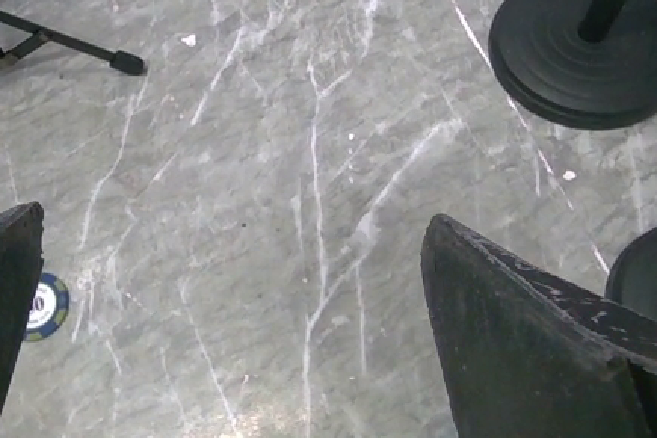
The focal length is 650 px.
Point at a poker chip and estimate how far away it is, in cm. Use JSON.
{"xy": [49, 311], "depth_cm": 37.6}
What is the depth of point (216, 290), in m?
0.370
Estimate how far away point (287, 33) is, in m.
0.450
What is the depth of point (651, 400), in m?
0.062
